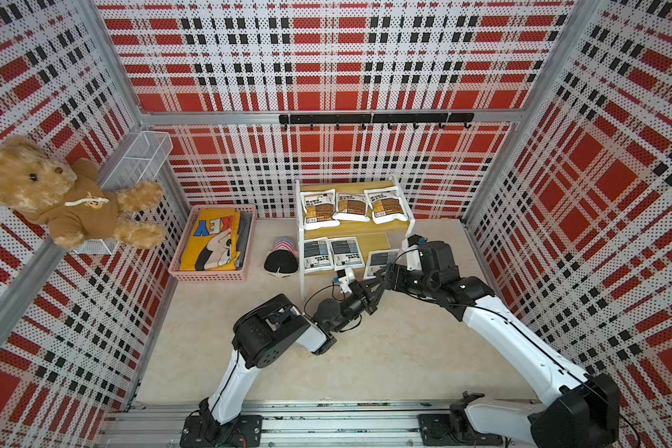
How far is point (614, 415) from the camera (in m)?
0.408
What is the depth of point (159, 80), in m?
0.848
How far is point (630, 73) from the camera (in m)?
0.632
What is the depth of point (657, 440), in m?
0.584
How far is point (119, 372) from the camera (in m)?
0.834
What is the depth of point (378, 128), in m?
0.973
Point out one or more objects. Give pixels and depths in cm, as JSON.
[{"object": "yellow printed folded cloth", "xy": [212, 244], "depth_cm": 106.3}, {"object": "pink plastic basket", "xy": [213, 244], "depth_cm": 106.3}, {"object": "black doll with striped hat", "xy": [281, 262], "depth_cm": 99.9}, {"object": "white wire mesh basket", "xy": [143, 158], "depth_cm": 79.3}, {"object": "brown teddy bear", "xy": [14, 171], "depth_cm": 48.8}, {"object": "black hook rail", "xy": [388, 119], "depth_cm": 92.8}]
